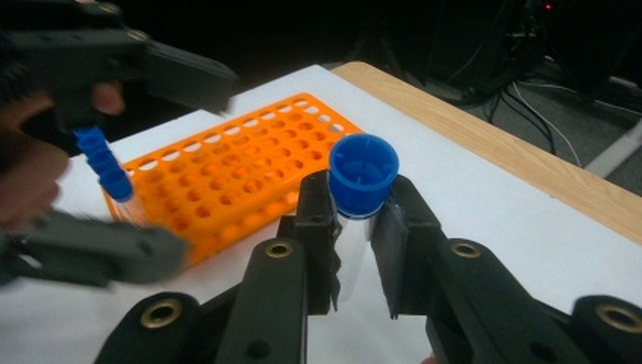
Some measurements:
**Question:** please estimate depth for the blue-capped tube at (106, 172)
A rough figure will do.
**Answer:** 21 centimeters

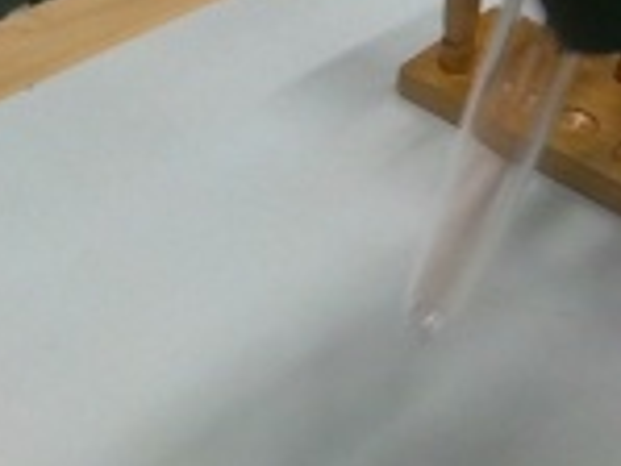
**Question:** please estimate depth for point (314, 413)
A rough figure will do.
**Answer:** 29 centimeters

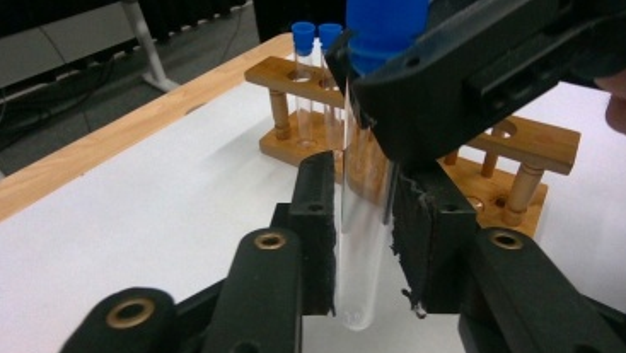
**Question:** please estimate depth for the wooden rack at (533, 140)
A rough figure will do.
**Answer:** 21 centimeters

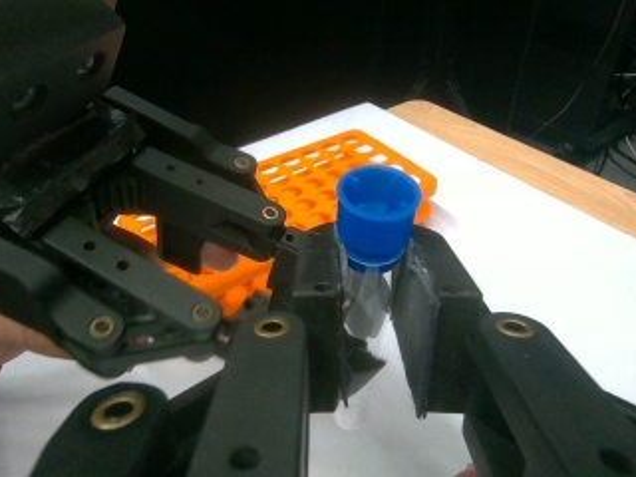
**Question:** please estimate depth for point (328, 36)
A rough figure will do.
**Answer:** 128 centimeters

